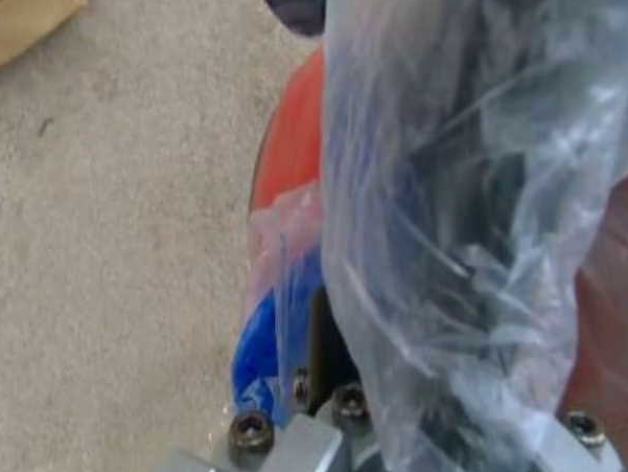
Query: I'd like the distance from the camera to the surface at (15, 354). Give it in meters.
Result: 0.380 m
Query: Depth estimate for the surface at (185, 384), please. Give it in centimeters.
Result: 42.3 cm
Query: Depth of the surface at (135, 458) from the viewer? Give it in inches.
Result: 16.0 in
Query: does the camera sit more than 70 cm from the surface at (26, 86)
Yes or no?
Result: No
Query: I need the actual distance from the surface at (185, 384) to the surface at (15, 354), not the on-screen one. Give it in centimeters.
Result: 12.6 cm
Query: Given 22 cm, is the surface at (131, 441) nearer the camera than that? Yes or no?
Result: No
